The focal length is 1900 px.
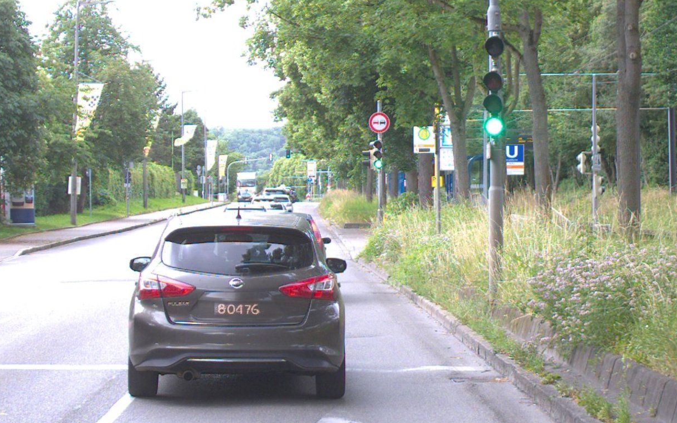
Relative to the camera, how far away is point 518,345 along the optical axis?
750 inches

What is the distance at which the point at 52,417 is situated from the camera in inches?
566

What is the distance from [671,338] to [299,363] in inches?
119

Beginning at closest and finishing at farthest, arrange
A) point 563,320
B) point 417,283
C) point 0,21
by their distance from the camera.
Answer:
point 563,320, point 417,283, point 0,21

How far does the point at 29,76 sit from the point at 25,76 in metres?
0.17

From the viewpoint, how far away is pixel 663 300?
1443 centimetres

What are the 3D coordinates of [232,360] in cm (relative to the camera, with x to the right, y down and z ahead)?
(-80, 112, 1437)

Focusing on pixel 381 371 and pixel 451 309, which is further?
pixel 451 309

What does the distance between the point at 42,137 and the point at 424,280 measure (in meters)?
34.7

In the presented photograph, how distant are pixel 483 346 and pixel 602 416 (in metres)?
8.42

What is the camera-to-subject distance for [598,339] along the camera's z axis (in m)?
15.5

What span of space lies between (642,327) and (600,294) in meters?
0.44

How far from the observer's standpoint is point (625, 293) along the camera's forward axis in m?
15.3

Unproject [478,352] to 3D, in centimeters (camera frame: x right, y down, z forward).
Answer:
(154, 153, 2077)

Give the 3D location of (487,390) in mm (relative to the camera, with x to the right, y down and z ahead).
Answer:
(1298, 1549, 16542)

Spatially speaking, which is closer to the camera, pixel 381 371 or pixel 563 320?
pixel 563 320

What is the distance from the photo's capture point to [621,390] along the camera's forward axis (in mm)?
14330

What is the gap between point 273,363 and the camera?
14.4m

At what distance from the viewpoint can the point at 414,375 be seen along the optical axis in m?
18.2

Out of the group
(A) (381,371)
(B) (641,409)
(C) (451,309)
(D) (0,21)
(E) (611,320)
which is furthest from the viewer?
(D) (0,21)

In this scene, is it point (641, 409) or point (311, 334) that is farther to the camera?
point (311, 334)

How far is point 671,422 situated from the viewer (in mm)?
12251

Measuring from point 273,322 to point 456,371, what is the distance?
14.1 feet
